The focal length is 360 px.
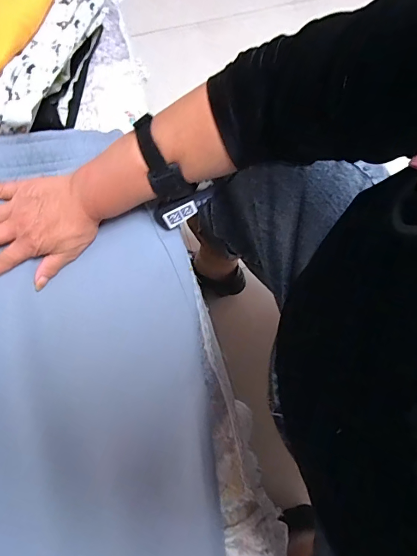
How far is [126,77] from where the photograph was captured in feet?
1.726

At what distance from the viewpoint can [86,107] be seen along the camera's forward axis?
1.619ft

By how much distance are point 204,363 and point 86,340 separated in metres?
0.146

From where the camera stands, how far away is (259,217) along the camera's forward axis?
18.70 inches

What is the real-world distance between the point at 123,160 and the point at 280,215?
0.208 metres

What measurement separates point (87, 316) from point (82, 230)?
102mm

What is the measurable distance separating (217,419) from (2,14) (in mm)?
522

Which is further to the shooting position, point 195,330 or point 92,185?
point 195,330

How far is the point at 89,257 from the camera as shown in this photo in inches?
16.76

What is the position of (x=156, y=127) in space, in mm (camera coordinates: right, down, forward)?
(-56, -144, 349)

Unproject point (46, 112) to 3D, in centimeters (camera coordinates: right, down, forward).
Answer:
(-21.0, -20.7, 44.1)

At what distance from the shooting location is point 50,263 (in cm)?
40.5

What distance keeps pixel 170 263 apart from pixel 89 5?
0.340 m

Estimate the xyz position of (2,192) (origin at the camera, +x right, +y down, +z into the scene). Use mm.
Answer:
(-239, -96, 389)

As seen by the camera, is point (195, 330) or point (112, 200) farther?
point (195, 330)

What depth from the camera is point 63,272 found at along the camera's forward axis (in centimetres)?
41.9

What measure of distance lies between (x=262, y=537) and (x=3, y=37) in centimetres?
61.4

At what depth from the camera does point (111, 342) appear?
0.418 metres

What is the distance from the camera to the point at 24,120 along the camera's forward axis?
37.9 centimetres

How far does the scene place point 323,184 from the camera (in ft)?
1.457
